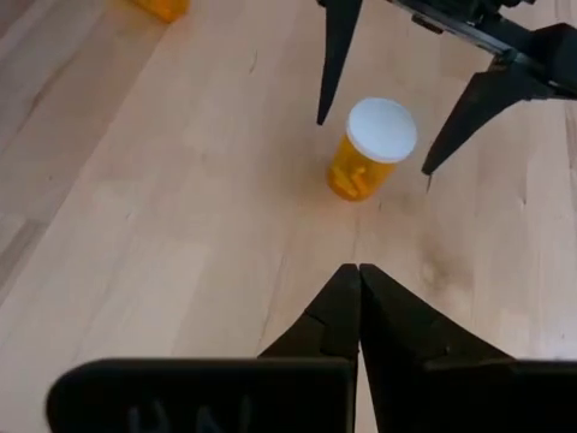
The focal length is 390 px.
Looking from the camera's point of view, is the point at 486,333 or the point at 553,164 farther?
the point at 553,164

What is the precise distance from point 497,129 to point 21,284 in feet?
1.238

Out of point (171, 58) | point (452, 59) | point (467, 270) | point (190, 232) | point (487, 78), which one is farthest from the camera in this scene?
point (452, 59)

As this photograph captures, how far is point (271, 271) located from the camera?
0.834ft

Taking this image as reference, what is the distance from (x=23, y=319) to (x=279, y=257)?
5.75 inches

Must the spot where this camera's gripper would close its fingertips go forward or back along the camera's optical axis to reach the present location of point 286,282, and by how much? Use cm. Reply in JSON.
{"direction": "forward", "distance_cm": 14.4}

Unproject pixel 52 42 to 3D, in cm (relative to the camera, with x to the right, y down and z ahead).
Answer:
(-17.1, -12.6, 29.6)

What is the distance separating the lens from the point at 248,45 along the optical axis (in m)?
0.330

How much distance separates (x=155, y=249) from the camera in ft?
0.813

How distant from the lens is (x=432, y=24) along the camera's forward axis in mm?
221

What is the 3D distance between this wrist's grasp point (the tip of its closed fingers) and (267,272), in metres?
0.149

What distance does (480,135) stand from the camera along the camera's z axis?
334 mm

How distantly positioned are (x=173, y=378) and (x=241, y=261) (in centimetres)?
22.0

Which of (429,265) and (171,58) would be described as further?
(171,58)

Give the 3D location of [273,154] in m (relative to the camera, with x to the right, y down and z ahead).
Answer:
(-0.011, -0.046, 0.291)

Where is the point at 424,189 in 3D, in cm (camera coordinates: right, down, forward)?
(10.8, -2.1, 30.1)

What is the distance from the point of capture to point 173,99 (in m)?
0.295

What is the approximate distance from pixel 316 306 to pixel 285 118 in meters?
0.246

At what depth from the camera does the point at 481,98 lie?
0.697 feet

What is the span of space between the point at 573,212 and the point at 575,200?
14 mm

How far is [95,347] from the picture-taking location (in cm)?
22.0

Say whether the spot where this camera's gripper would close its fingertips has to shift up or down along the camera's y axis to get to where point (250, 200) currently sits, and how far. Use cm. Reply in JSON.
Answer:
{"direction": "up", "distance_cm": 3.1}

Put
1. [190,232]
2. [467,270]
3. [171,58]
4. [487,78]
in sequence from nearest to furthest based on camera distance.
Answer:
1. [487,78]
2. [190,232]
3. [467,270]
4. [171,58]

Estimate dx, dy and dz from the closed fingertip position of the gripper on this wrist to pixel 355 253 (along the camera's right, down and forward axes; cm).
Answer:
(2.8, 0.5, 16.1)

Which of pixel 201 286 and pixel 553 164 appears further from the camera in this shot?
pixel 553 164

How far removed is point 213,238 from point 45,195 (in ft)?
0.345

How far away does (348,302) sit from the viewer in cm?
8.0
